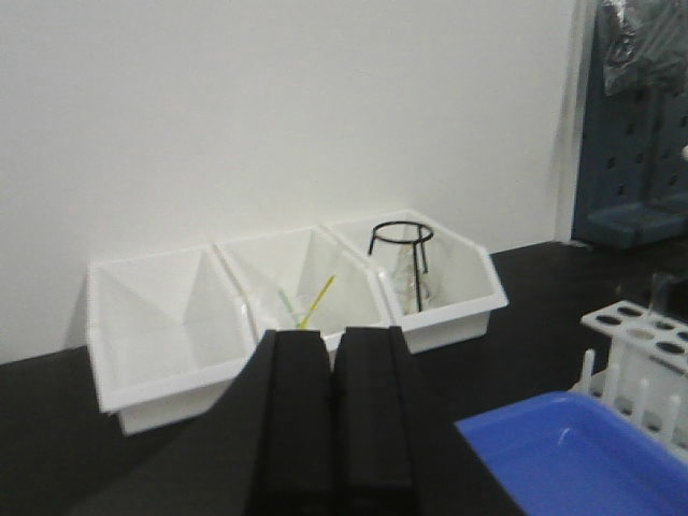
Estimate the distance that separates the point at <555, 49> and the point at <159, 165>. Measure in centimetres. Answer in JSON.
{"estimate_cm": 65.4}
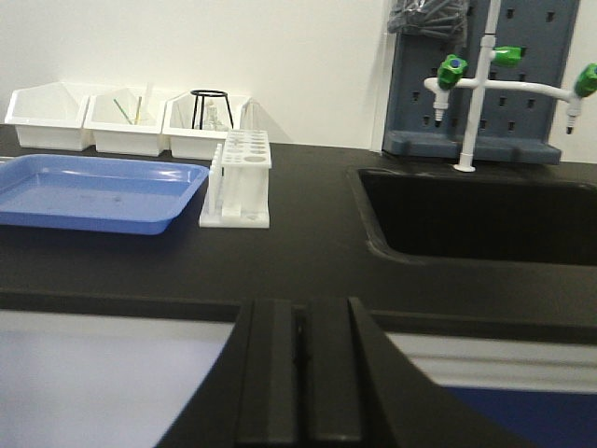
Estimate the distance that separates the point at <203, 335> and the point at <212, 177>. Measure in centimetres. Answer in JSON.
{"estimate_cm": 26.2}
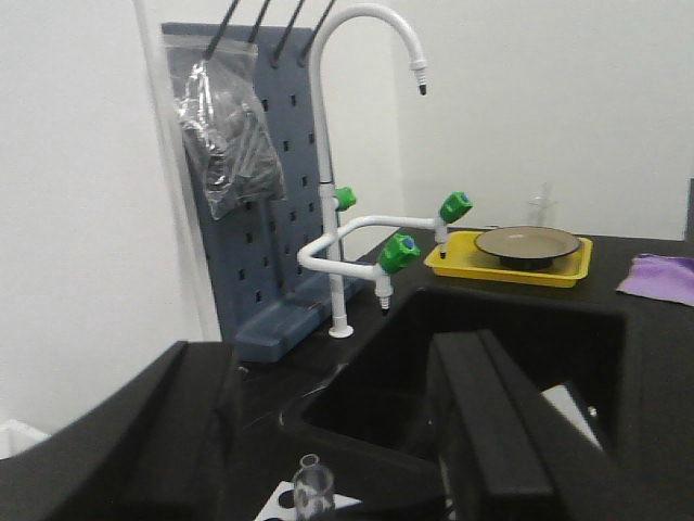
Estimate the distance that separates the point at <54, 329> and the point at <372, 352>. Measure in centimetres. Answer in JSON.
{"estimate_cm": 52.4}
